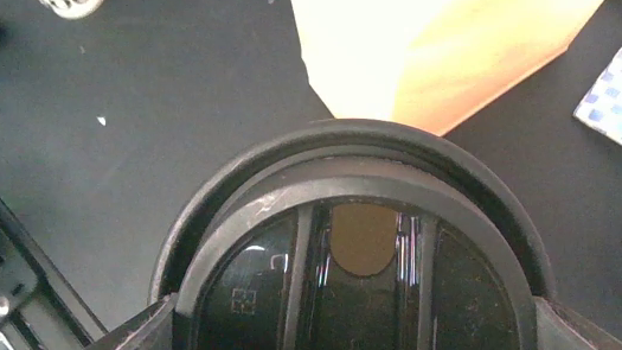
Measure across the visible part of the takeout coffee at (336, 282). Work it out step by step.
Real span ≈ 8.5 cm
Edges: (153, 283), (550, 281)
Span in pixels = √((550 - 153)² + (283 - 281)²) = 397 px
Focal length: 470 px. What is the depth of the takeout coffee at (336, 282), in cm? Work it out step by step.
Distance = focal length · real span / span in pixels = 470 · 8.5 / 397 = 10.1 cm
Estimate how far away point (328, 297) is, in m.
0.093
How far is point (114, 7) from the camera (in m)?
0.481
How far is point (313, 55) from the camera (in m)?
0.340
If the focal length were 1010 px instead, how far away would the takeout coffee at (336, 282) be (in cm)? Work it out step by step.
Distance = focal length · real span / span in pixels = 1010 · 8.5 / 397 = 21.6 cm
